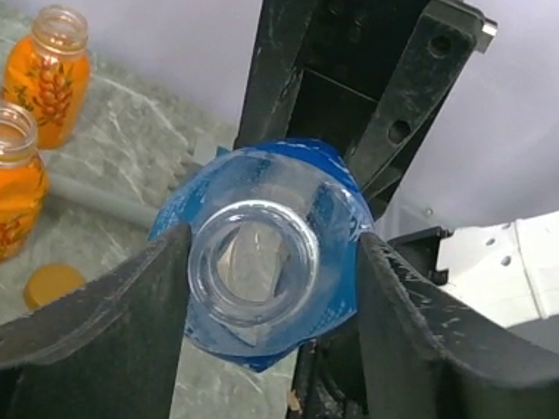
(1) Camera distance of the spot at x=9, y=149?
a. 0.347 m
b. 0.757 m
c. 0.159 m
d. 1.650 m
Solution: a.
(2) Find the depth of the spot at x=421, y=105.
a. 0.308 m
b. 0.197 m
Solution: b.
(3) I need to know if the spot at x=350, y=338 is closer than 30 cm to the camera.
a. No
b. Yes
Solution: a.
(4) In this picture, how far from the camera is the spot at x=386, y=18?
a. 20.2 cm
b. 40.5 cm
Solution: a.
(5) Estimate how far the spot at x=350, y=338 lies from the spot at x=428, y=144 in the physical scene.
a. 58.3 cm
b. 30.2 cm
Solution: b.
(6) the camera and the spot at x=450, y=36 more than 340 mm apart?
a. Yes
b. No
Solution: b.
